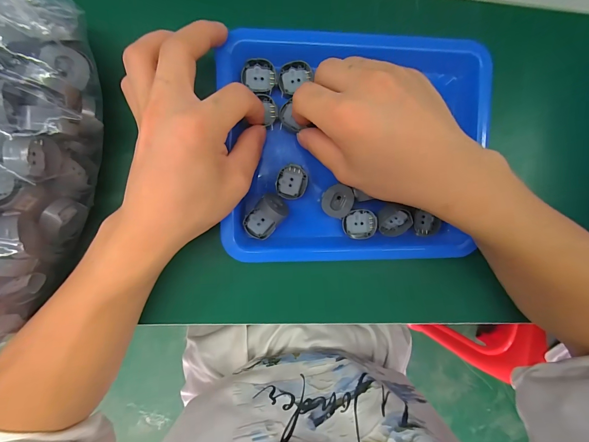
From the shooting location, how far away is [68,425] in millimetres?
220

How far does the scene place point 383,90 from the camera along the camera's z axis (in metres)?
0.16

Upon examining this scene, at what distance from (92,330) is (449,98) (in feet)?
1.09

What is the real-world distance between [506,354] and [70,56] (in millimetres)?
888

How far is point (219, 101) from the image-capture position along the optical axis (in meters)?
0.17

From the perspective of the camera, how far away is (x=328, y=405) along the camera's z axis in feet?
0.85

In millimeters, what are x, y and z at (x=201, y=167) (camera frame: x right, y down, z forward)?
(-54, -32, 165)

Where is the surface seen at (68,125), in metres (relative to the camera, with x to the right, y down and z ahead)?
(-0.141, -0.060, 0.176)

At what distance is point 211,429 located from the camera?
0.23 m

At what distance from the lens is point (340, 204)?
9.29 inches

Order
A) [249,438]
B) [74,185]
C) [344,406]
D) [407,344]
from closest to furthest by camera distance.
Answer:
[74,185] < [249,438] < [344,406] < [407,344]

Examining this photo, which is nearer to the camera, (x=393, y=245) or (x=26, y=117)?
(x=26, y=117)

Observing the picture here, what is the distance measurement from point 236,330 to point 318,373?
11.4cm

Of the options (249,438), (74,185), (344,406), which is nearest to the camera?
(74,185)

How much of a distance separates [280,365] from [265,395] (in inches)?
1.53

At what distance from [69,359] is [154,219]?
0.12m

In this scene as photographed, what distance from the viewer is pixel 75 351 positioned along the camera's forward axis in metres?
0.19

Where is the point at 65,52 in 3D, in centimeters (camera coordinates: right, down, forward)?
(-14.5, -10.7, 17.8)

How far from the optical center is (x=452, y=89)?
24.2 centimetres

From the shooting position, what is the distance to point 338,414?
0.25m

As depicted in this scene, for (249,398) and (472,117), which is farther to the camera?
(249,398)

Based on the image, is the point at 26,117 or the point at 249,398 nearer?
the point at 26,117

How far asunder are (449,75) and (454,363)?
1134 mm
